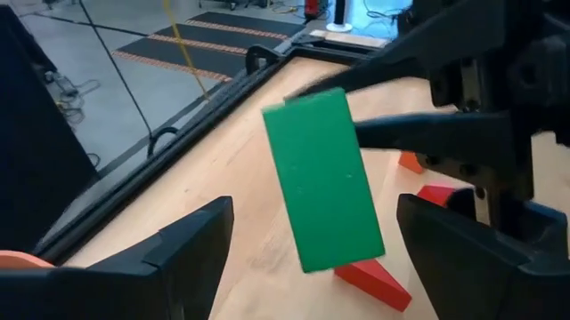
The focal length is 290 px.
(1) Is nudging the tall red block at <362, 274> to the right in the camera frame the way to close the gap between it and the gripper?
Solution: no
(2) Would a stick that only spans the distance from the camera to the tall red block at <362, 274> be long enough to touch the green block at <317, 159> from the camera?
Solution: yes
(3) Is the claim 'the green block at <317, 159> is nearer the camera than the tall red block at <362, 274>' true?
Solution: yes
